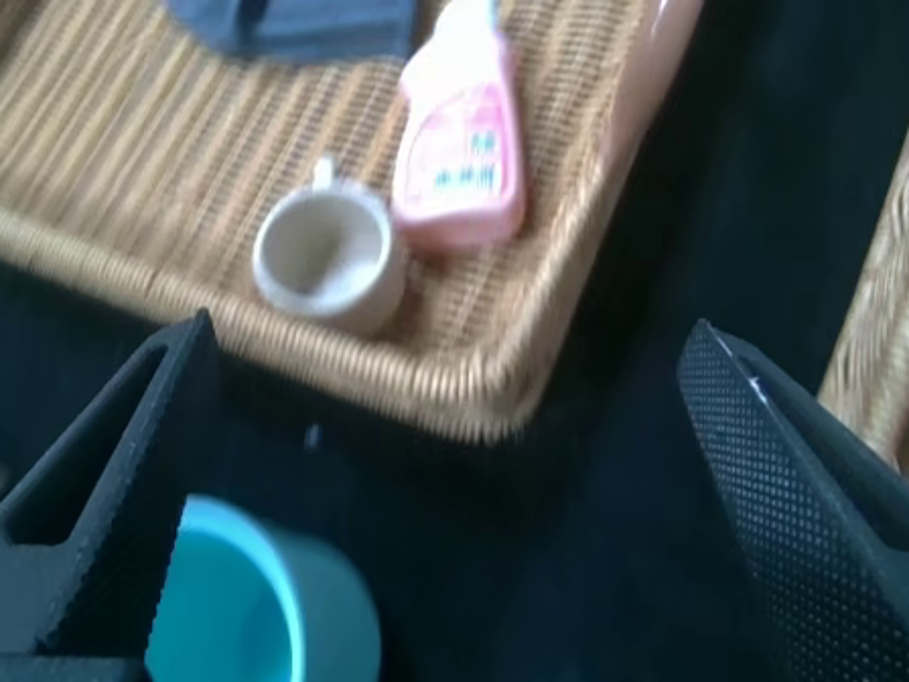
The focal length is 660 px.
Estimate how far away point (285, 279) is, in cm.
26.3
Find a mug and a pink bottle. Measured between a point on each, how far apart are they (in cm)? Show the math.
Mug: at (329, 260), depth ~ 26.8 cm
Pink bottle: at (459, 179), depth ~ 25.6 cm
Difference across the image ~ 6.0 cm
Depth difference = 26.8 - 25.6 = 1.2 cm
Straight-line distance = sqrt(difference across the image**2 + depth difference**2) = sqrt(6.0**2 + 1.2**2) = 6.1 cm
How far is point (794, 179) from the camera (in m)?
0.26
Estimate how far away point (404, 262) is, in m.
0.28
